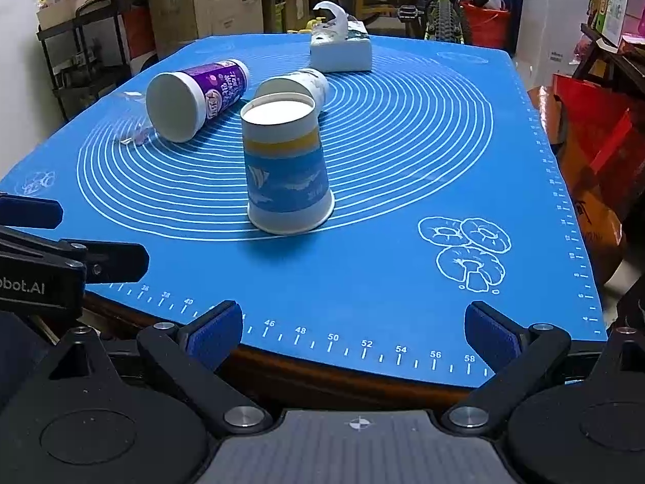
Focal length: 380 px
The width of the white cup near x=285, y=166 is 5cm.
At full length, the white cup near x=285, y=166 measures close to 10cm.
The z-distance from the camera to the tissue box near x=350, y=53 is 50cm.
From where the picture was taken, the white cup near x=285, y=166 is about 24cm away.
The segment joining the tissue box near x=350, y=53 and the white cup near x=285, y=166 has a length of 33cm.
